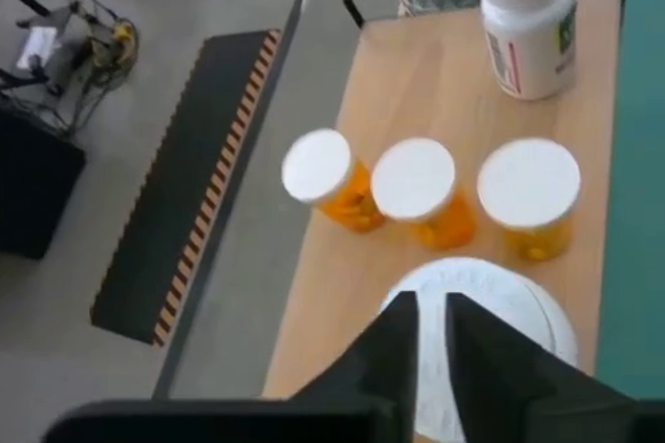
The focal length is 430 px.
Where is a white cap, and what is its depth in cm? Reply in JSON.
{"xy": [529, 178], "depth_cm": 19.6}
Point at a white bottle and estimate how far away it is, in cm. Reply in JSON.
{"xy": [529, 16], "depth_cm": 22.7}
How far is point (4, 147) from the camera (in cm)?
197.0
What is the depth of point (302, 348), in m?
0.287
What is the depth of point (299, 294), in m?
0.301
